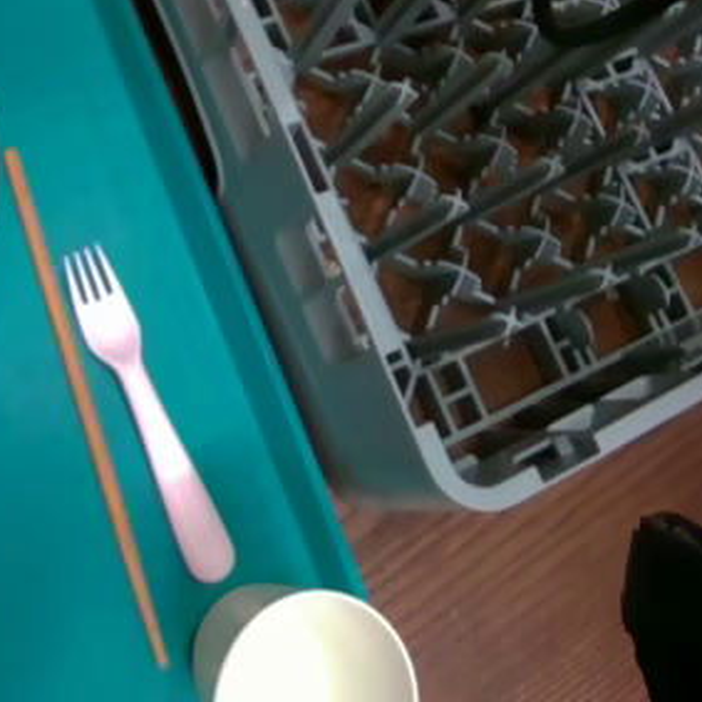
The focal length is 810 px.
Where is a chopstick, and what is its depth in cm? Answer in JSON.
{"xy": [13, 157], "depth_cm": 37.8}
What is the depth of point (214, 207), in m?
0.389
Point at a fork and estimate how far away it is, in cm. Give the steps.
Location: (107, 321)
Endpoints: (77, 251), (218, 580)
Size in the image = √((218 - 77)² + (580 - 251)²) = 358 px
Actual size ≈ 16.1 cm
Depth = focal length · actual size / size in the image = 810 · 16.1 / 358 = 36.4 cm
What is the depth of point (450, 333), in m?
0.364
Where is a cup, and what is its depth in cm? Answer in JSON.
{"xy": [296, 643], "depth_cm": 28.6}
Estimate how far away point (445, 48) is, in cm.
42.1
